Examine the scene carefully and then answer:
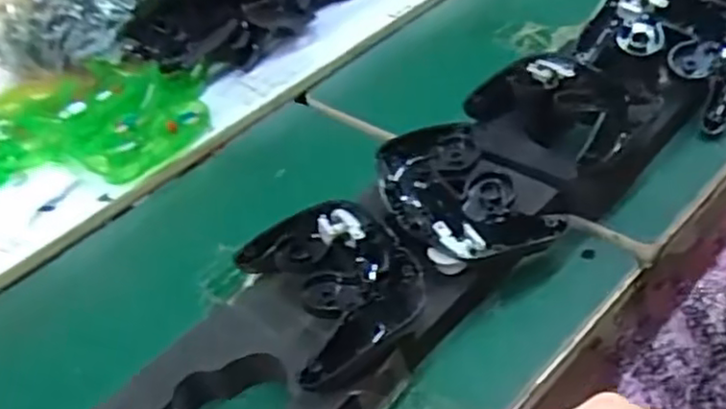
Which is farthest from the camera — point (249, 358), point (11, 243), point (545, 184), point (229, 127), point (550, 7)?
point (550, 7)

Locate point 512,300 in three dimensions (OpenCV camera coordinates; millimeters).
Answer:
(105, 68, 481)

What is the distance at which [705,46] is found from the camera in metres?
0.557

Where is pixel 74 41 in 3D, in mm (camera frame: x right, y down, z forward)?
(-336, -189, 799)

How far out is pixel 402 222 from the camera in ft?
1.579

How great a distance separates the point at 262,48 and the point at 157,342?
447 millimetres

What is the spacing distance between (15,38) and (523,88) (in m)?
0.603

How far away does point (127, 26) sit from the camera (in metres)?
0.784

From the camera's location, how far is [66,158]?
69.9cm

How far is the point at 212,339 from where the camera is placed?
466mm

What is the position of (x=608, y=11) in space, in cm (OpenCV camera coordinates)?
(21.4, -16.9, 59.9)

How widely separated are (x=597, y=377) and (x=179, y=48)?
533mm

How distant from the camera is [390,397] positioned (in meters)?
0.424

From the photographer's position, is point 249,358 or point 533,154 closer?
point 249,358

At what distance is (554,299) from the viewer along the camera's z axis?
47.7 centimetres

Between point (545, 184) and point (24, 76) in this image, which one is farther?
point (24, 76)

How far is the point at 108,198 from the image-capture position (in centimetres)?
65.3

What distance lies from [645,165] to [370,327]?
26.0 cm

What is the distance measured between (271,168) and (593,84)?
28.9cm

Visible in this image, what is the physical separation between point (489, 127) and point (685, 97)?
0.519 ft

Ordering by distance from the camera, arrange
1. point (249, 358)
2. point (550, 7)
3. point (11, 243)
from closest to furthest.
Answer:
point (249, 358) → point (11, 243) → point (550, 7)

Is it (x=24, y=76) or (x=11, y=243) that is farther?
(x=24, y=76)

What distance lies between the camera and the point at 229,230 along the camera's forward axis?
588 mm
